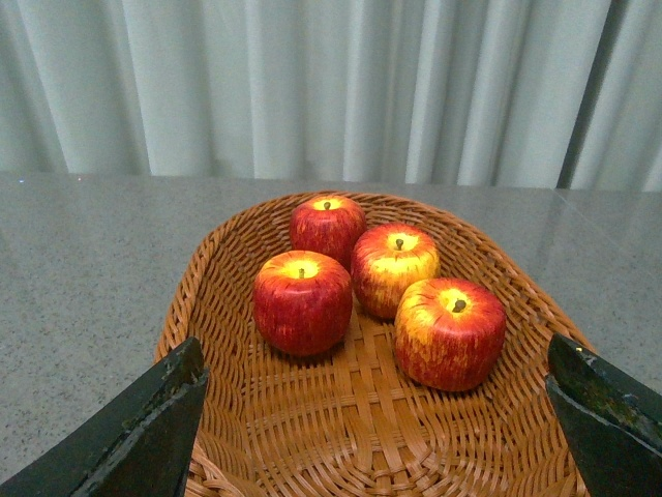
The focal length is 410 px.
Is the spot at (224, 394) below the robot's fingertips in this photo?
Yes.
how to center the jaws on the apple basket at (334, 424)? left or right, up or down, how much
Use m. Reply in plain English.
To center the apple basket on the tool axis, the gripper moves 0.006 meters to the left and 0.144 meters down.
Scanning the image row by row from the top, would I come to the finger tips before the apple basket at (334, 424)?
Yes.
